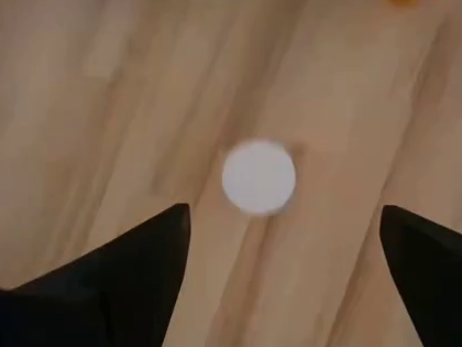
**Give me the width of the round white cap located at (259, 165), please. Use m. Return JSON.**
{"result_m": 0.044}

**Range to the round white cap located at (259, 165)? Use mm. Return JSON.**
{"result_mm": 214}

